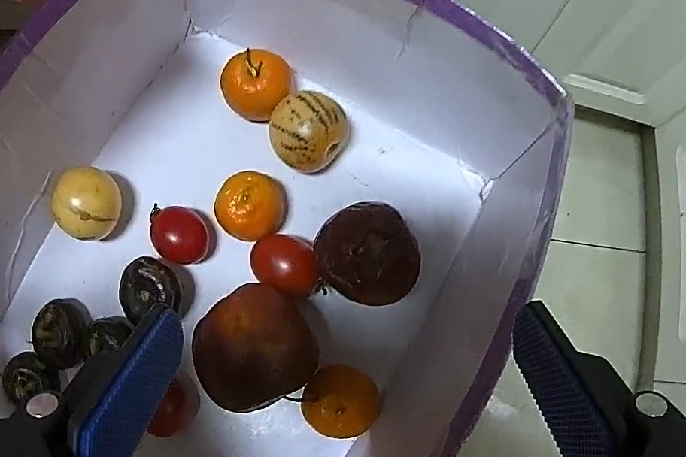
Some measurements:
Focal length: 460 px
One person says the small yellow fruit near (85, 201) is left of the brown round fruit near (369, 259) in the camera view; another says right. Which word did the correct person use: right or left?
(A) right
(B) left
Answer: B
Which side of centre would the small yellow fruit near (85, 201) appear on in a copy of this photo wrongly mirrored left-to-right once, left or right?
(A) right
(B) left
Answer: A
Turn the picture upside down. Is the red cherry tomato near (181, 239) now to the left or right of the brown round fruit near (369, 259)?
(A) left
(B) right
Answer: B
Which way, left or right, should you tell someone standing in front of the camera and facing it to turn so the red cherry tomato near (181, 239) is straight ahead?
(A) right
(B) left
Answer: A
